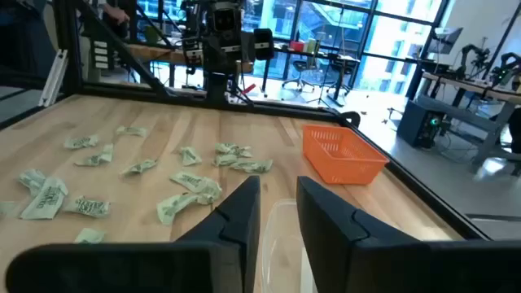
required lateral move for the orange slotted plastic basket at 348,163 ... right
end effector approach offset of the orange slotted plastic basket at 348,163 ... 29.8 centimetres
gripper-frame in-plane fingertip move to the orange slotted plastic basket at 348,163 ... right: 13.2 centimetres, then down: 12.4 centimetres
